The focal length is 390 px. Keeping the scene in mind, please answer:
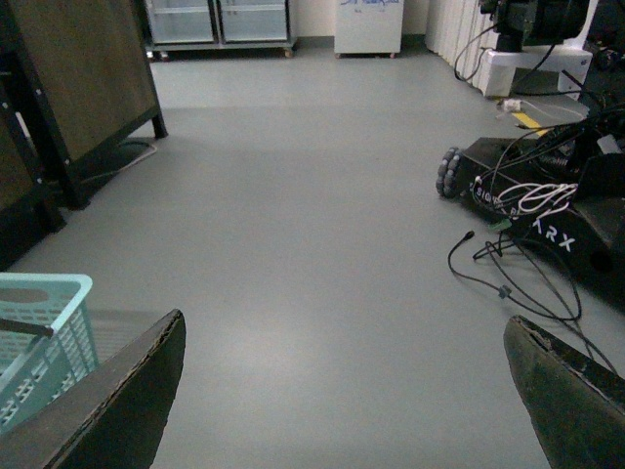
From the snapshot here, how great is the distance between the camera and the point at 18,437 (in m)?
0.06

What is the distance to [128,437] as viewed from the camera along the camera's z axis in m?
0.07

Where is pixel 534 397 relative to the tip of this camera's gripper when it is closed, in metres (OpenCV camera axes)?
(0.042, 0.013, -0.013)

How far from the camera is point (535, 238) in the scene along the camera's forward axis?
89.6 cm

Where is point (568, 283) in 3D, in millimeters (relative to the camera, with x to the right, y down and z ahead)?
(576, 100, 868)

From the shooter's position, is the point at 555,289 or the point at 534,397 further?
the point at 555,289

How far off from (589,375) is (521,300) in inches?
33.54

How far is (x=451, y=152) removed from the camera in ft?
3.72

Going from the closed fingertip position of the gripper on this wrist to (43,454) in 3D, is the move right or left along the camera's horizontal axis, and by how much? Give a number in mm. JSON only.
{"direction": "left", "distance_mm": 48}

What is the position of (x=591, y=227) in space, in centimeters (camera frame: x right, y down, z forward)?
(55.8, -2.4, 77.2)

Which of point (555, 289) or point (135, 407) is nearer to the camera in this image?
point (135, 407)

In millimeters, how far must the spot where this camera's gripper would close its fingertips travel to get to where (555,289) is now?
925

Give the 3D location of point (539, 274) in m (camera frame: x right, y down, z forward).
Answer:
(0.529, 0.081, 0.902)

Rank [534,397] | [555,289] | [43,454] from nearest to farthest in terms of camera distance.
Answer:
[43,454] → [534,397] → [555,289]

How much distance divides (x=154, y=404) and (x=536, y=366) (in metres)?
0.08

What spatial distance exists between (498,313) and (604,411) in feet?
2.67

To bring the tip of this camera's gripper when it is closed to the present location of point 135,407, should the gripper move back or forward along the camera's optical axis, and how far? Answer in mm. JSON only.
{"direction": "back", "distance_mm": 25}

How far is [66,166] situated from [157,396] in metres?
1.34

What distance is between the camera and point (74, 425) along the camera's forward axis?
62 mm

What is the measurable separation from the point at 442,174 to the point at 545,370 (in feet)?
3.84

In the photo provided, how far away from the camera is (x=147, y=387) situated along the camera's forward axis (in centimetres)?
7.9

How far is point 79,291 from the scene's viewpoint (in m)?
0.60

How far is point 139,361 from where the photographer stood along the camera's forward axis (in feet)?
0.25

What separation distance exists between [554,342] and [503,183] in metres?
1.00

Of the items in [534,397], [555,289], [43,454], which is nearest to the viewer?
[43,454]

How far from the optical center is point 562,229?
83.2cm
